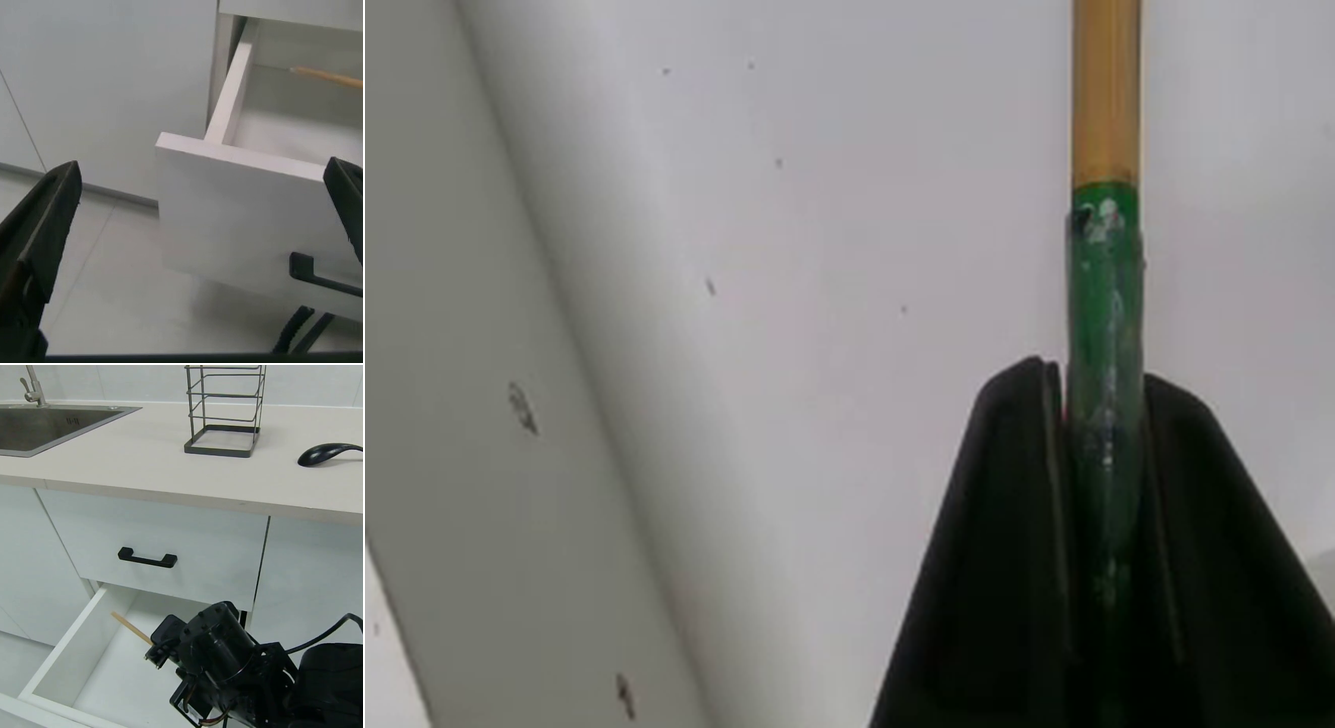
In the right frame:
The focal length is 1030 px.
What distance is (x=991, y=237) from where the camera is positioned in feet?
0.91

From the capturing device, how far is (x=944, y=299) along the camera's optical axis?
0.907 ft

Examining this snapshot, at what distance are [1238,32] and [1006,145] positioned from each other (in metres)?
0.07

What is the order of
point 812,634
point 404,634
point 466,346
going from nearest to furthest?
point 404,634
point 466,346
point 812,634

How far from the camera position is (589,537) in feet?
0.77

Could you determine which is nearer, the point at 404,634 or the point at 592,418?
the point at 404,634

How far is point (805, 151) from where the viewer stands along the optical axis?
28.5cm

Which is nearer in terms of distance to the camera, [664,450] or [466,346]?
[466,346]

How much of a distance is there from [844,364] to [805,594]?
6.1 centimetres

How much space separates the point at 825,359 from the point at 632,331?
0.05 metres

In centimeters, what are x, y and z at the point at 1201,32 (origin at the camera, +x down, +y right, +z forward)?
(-9.3, 9.8, 28.0)

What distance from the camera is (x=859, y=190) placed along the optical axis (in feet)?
0.93

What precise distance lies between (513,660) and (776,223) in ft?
0.47

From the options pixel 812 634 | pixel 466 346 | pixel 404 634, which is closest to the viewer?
pixel 404 634

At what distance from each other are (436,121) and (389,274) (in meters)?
0.07

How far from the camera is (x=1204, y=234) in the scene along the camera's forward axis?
10.72 inches

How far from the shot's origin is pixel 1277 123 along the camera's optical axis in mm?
275

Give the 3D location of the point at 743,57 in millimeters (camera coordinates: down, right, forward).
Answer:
(-82, -27, 289)

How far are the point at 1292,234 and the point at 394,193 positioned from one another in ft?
0.70

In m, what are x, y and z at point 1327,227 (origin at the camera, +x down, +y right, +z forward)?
(-0.039, 0.132, 0.270)

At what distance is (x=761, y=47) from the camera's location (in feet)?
0.95

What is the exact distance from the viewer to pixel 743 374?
279 millimetres

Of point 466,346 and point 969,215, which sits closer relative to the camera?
point 466,346
